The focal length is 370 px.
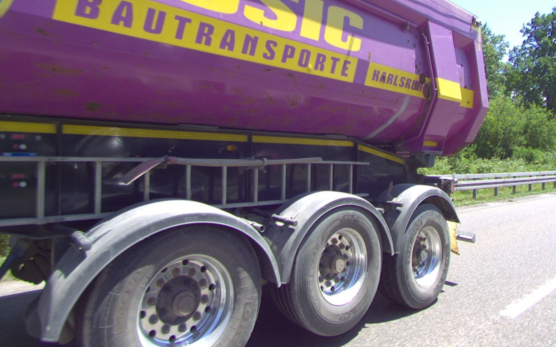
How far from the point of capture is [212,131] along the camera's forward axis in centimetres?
270

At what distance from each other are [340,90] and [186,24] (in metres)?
1.43

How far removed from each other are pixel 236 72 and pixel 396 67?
167 centimetres

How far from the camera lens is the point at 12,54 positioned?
69.1 inches

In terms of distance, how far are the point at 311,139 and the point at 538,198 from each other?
13.9m

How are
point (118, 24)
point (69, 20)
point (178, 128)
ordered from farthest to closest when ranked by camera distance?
point (178, 128)
point (118, 24)
point (69, 20)

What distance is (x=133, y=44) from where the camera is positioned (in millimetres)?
2000

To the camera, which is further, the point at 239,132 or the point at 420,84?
the point at 420,84

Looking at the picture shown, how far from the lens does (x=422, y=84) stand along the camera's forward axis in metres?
3.64

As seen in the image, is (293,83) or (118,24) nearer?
(118,24)

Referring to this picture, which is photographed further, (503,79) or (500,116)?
(503,79)

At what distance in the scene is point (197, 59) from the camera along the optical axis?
223cm

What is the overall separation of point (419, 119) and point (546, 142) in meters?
33.8

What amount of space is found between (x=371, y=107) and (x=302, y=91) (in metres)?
0.92

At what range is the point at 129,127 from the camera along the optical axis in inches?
92.0

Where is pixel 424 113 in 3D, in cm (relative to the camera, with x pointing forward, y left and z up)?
(393, -159, 62)

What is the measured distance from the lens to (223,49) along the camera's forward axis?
2285 mm

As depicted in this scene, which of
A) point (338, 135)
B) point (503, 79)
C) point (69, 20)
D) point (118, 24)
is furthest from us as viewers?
point (503, 79)

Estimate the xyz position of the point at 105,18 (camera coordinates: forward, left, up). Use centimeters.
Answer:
(188, 86, 75)

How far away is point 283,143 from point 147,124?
3.80ft

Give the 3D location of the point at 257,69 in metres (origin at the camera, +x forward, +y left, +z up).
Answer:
(2.49, 0.13, 0.68)

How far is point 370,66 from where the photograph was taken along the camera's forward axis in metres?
3.14

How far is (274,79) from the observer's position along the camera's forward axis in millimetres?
2616
